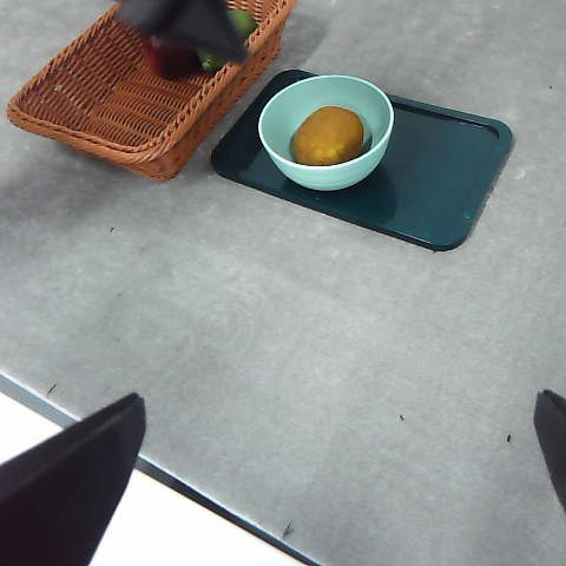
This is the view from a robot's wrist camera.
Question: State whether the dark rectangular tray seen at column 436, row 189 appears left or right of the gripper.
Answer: right

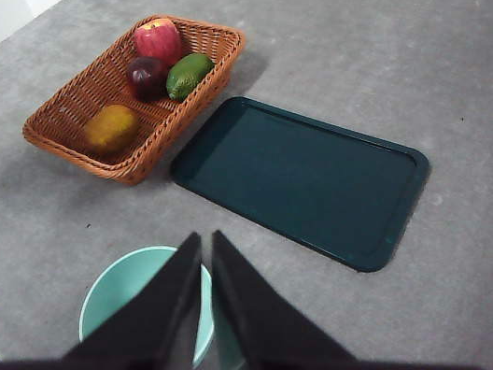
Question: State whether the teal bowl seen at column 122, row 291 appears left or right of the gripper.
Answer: left

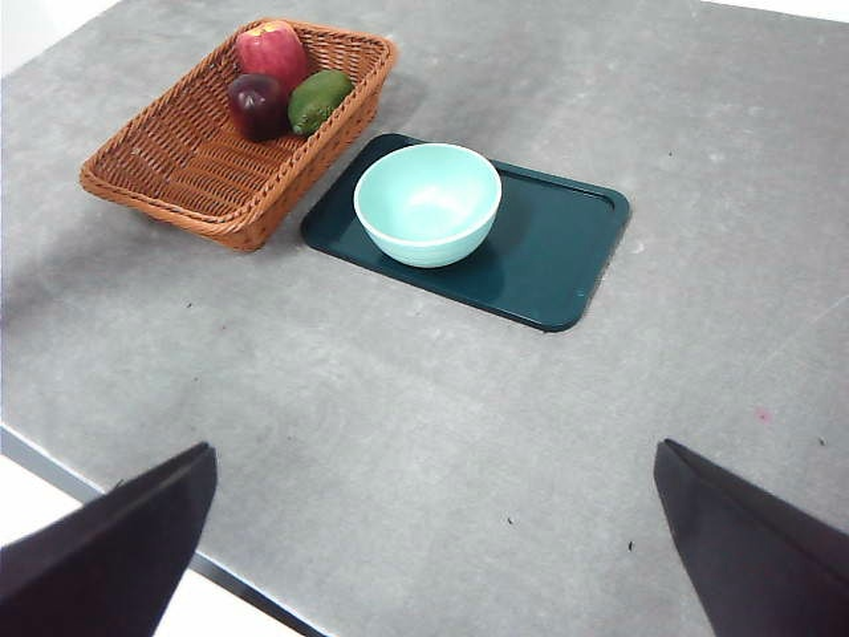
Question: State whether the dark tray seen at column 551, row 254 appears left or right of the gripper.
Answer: right

